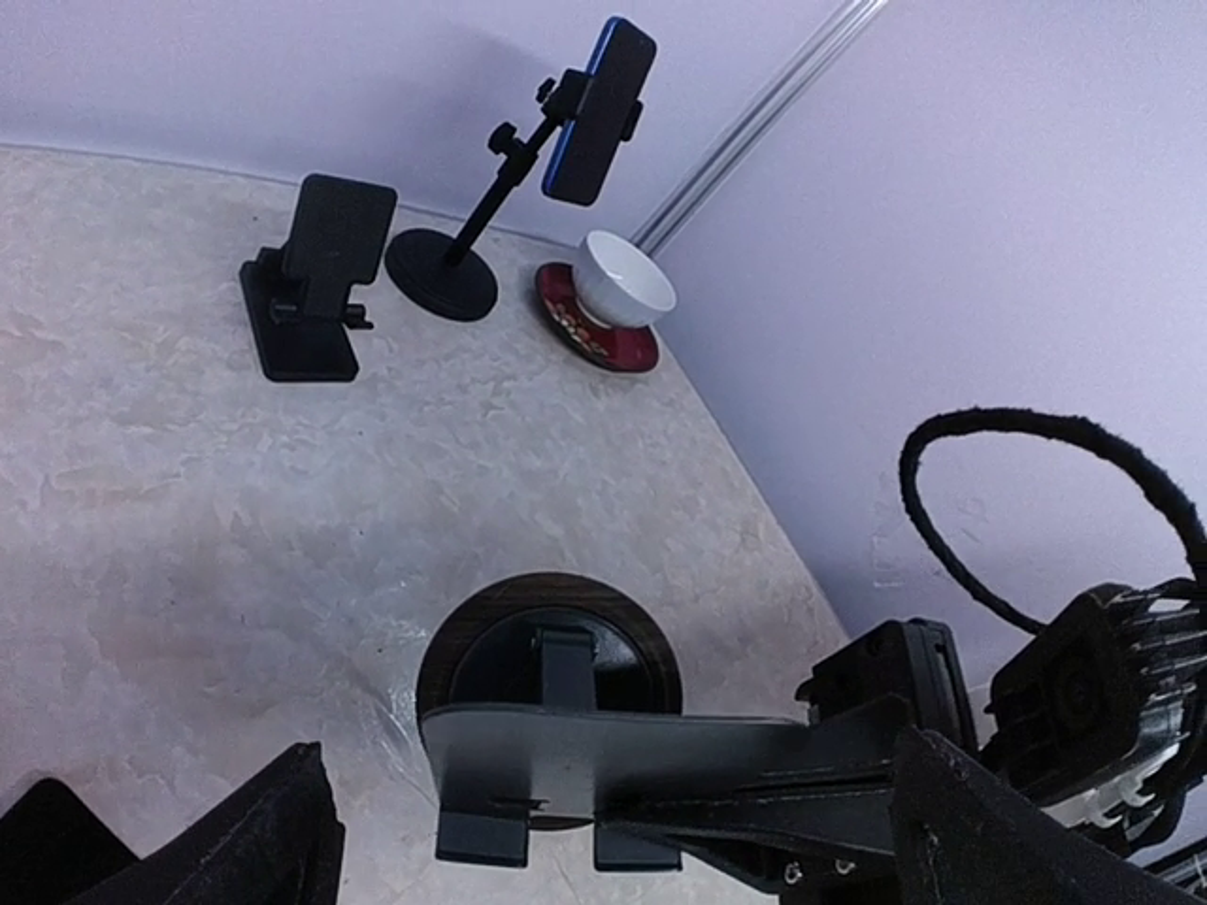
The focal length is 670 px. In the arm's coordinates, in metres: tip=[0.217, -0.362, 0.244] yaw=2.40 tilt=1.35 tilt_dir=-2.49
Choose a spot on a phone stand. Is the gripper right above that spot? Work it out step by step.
Phone stand: pixel (564, 734)
Where the gripper would land: (282, 899)
Error right in the image ~ -0.002 m
Error up in the image ~ 0.012 m
Image right, in the arm's axes = (cos(yaw), sin(yaw)) = (cos(2.40), sin(2.40)) = (-0.737, 0.675)
Image up, in the arm's axes = (-sin(yaw), cos(yaw)) = (-0.675, -0.737)
Move = error right * image right + error up * image up = -0.002 * (-0.737, 0.675) + 0.012 * (-0.675, -0.737) = (-0.007, -0.010) m
Goal = tip + move = (0.217, -0.362) + (-0.007, -0.010) = (0.210, -0.372) m
Distance to move = sqrt((-0.007)**2 + (-0.010)**2) = 0.012 m
Lined up (within 0.02 m)? 0.012 < 0.02, so yes
